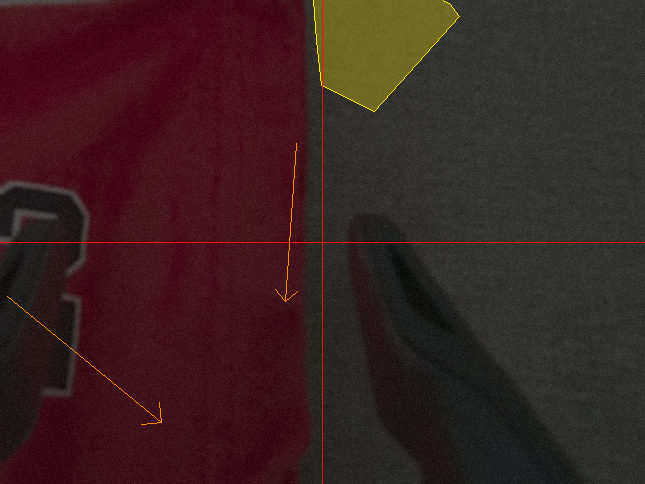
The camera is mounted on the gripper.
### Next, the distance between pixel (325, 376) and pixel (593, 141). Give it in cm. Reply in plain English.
About 8.8 cm, straight-line.

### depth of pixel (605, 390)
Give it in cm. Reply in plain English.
Approximately 16.4 cm.

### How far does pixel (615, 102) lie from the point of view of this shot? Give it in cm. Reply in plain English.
Its depth is about 18.7 cm.

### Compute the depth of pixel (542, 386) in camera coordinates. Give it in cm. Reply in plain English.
Depth: 16.2 cm.

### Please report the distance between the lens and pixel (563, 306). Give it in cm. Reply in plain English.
Roughly 16.8 cm from the viewpoint.

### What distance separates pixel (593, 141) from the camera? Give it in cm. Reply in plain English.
Estimated at 18.3 cm.

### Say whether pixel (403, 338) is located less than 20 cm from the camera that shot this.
yes

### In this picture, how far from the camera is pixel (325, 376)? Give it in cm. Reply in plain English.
15.6 cm, roughly.

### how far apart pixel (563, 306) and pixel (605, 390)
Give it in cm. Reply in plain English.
Roughly 1.9 cm in a straight line.

